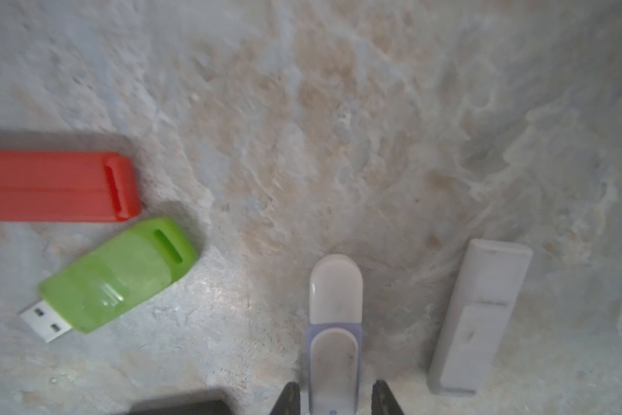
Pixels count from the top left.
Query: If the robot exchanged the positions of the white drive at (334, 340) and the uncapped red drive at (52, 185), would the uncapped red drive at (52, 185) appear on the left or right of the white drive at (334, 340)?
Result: right
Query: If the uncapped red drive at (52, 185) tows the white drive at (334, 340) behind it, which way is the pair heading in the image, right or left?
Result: left
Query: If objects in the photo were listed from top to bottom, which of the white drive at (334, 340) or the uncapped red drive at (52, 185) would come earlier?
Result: the uncapped red drive
